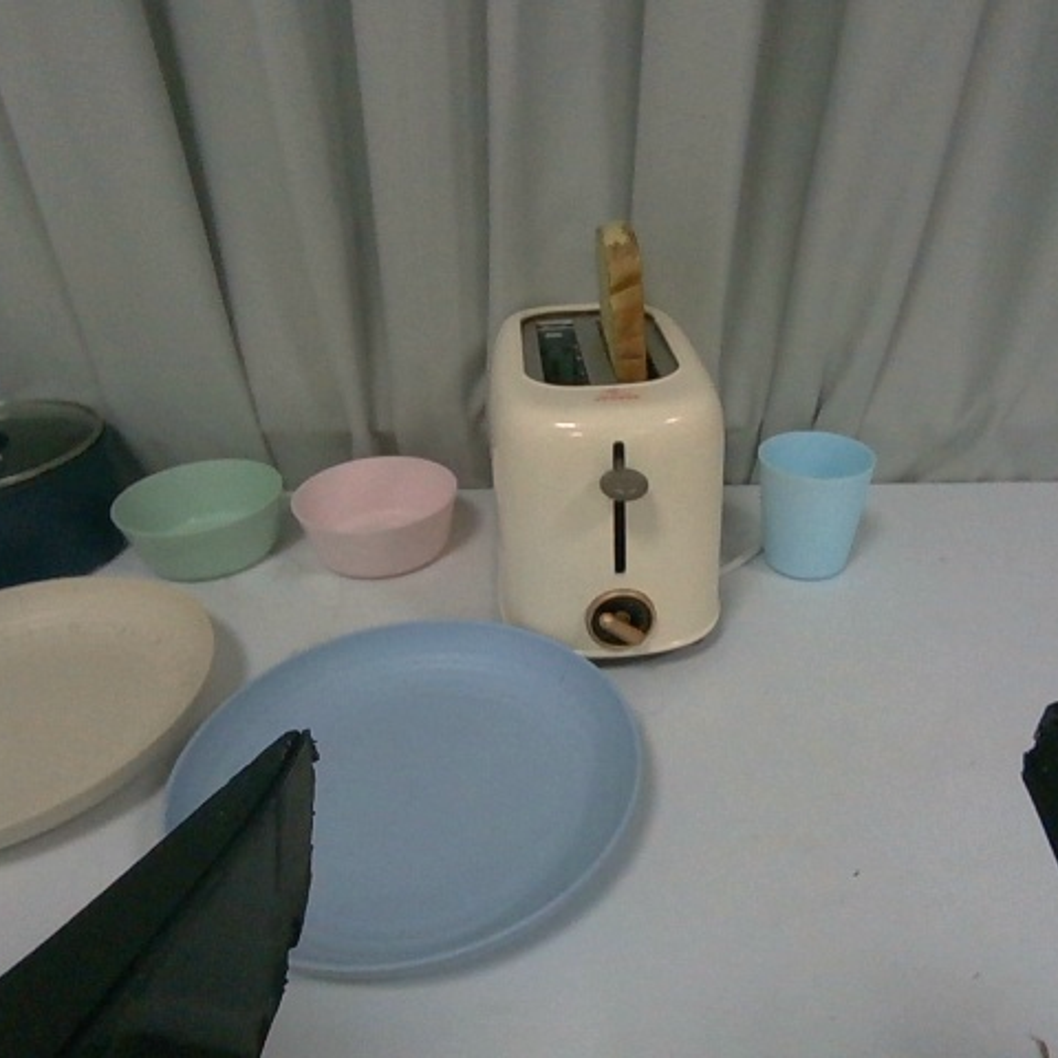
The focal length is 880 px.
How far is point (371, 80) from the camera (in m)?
0.524
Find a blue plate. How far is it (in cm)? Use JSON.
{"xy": [479, 772], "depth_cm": 44.7}
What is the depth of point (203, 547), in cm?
60.2
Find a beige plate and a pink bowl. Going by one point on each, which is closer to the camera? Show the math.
Beige plate: at (18, 704), depth ≈ 50.1 cm
Pink bowl: at (355, 494), depth ≈ 67.7 cm
Compare the depths: 50.1 < 67.7
Closer to the camera: beige plate
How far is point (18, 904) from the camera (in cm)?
39.0
